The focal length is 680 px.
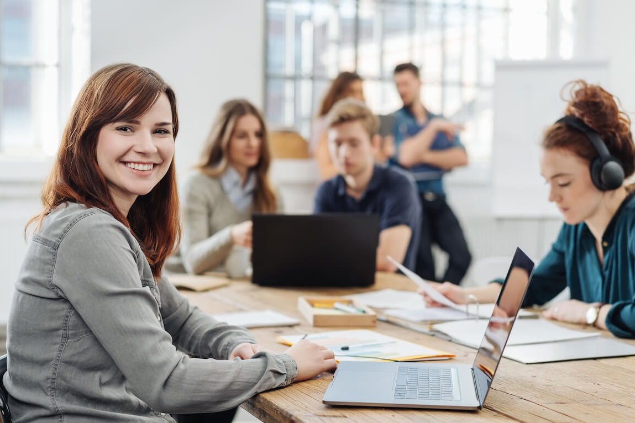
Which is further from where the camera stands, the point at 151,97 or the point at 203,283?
the point at 203,283

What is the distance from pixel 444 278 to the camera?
4.54 m

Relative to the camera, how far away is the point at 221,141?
296cm

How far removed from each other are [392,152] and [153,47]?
5.38ft

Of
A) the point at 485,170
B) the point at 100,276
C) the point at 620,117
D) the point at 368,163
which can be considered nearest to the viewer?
the point at 100,276

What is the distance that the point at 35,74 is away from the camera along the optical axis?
169 inches

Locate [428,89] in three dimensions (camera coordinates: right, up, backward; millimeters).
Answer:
(838, 920, -5160)

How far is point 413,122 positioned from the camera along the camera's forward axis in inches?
175

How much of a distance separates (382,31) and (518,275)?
4128 mm

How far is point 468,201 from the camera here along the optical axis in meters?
5.09

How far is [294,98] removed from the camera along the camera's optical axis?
4788 mm

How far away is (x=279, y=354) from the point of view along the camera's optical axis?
1.27 meters

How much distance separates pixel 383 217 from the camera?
2.86 metres

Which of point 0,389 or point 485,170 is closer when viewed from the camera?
point 0,389

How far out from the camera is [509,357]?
144 centimetres

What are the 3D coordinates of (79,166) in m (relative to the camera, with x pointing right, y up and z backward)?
(-0.43, 0.08, -1.24)

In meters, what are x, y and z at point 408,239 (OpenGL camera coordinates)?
(0.38, -0.12, -2.84)

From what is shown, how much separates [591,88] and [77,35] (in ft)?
11.3

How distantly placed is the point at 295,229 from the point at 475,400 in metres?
1.27

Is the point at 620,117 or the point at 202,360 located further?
the point at 620,117

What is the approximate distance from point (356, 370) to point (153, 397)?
0.37 m

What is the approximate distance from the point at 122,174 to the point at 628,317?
3.91 feet

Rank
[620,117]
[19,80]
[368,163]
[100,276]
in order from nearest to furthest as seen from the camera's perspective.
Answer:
[100,276], [620,117], [368,163], [19,80]
